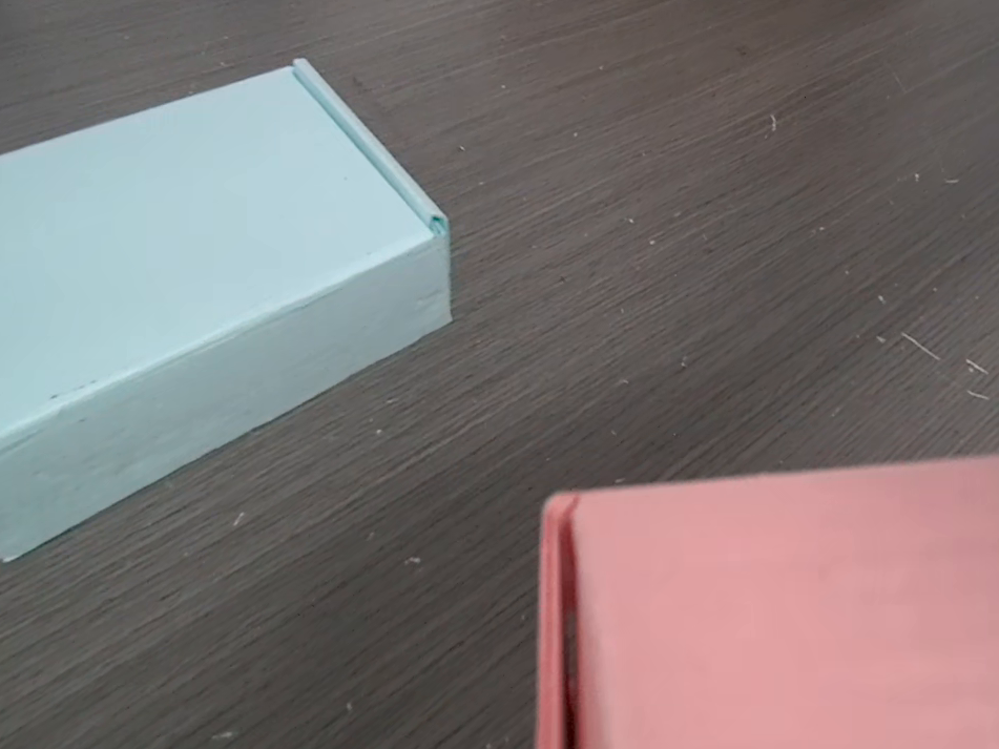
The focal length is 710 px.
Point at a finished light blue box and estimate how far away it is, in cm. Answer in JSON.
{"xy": [130, 279], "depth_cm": 20.3}
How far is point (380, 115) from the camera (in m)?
0.32
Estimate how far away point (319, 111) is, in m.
0.25
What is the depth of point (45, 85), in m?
0.31
